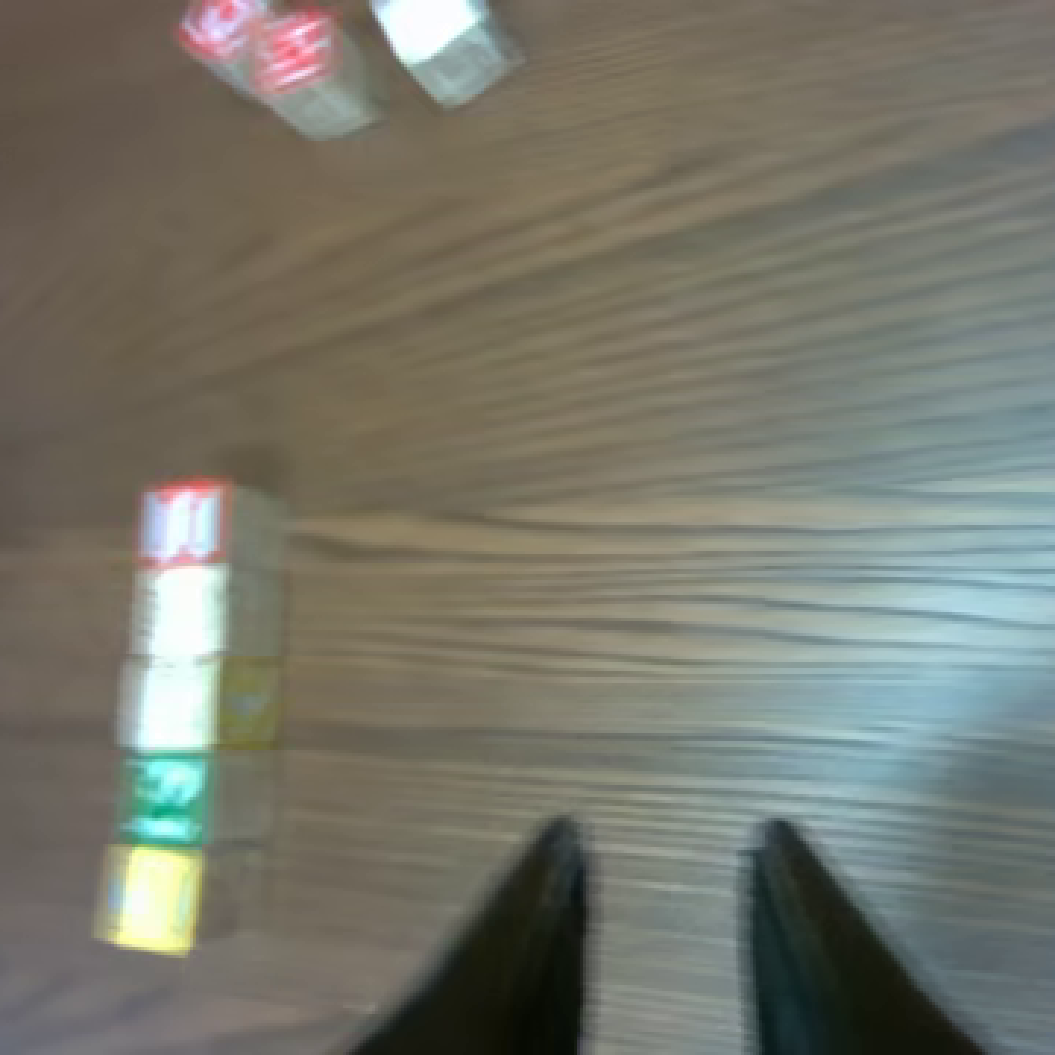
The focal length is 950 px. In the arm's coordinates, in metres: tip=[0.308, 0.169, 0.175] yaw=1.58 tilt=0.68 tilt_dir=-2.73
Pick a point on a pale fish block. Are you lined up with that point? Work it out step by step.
Pale fish block: at (180, 895)
Where the gripper would land if lowered vertically: (863, 769)
Error right in the picture ≈ -0.212 m
Error up in the picture ≈ -0.044 m
Picture right, in the arm's axes = (cos(yaw), sin(yaw)) = (cos(1.58), sin(1.58)) = (-0.009, 1.000)
Picture up, in the arm's axes = (-sin(yaw), cos(yaw)) = (-1.000, -0.009)
Move = error right × picture right + error up × picture up = -0.212 × (-0.009, 1.000) + (-0.044) × (-1.000, -0.009) = (0.046, -0.212) m
New position = tip + move = (0.308, 0.169) + (0.046, -0.212) = (0.354, -0.043) m
Distance to move = √(0.046² + (-0.212)²) = 0.217 m
Lined up (within 0.02 m)? 0.217 ≥ 0.02, so no
